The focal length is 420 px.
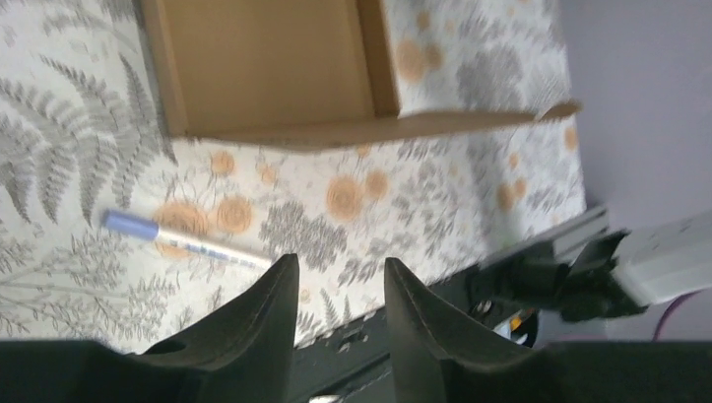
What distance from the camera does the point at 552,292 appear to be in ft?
1.580

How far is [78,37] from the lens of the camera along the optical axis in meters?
0.261

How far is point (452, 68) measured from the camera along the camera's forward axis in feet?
1.626

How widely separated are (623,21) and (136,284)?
753mm

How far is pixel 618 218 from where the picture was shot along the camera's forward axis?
2.411 feet

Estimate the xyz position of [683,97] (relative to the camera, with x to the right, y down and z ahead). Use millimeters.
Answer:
(485, -154, 630)

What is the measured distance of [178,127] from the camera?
0.904ft

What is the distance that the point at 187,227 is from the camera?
0.296m

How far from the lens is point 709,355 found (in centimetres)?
3.3

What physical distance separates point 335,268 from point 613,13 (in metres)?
0.619

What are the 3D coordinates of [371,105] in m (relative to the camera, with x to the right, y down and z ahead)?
(0.015, -0.092, 0.412)

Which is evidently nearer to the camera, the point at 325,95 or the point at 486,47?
the point at 325,95

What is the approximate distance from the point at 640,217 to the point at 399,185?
51.8cm

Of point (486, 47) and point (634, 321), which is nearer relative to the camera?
point (486, 47)

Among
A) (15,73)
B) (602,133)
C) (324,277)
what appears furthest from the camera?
(602,133)

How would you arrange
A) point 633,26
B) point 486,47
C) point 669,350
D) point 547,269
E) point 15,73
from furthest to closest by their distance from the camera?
point 633,26 > point 486,47 > point 547,269 > point 15,73 > point 669,350

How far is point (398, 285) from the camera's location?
4.47 inches

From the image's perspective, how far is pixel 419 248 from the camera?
1.452 ft

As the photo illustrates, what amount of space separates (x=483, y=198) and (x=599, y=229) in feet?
1.096

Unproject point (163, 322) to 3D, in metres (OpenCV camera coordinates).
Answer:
(-0.130, 0.082, 0.282)

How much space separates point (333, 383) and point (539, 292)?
27.5cm

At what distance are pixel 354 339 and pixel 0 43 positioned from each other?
0.327m

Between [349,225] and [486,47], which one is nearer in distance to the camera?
[349,225]
